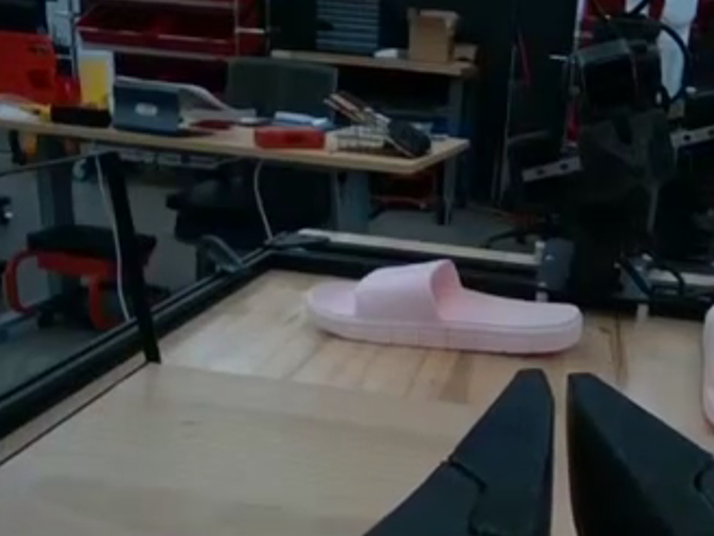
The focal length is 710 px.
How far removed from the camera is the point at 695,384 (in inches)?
21.91

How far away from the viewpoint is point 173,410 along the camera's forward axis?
425 mm

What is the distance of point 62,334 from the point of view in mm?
2969

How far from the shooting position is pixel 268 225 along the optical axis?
2840 mm

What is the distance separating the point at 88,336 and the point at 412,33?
3213mm

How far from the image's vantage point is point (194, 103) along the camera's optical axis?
2.53 meters

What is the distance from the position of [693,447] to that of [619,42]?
1.799ft

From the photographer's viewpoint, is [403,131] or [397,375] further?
[403,131]

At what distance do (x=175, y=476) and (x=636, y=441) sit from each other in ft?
1.04

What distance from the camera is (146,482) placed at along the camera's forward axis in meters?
0.35

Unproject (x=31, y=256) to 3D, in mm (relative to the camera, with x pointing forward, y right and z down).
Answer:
(3007, -1230, -42)

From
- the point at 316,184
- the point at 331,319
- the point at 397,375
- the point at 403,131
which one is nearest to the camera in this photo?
the point at 397,375

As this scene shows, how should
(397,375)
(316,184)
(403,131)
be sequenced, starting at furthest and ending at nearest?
(316,184) → (403,131) → (397,375)

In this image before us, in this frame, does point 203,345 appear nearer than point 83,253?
Yes

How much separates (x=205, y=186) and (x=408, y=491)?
2.85 metres

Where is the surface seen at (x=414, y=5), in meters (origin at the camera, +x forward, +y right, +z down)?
(5.095, 0.426, -1.872)

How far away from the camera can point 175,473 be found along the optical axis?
35.9 cm

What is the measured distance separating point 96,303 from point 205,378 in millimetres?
2641

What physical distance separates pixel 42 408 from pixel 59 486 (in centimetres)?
18.3

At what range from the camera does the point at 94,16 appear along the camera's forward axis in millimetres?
5628

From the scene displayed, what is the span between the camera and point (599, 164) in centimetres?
54.4

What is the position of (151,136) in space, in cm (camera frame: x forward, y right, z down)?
(240.6, -63.2, -41.5)

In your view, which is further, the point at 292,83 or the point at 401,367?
the point at 292,83
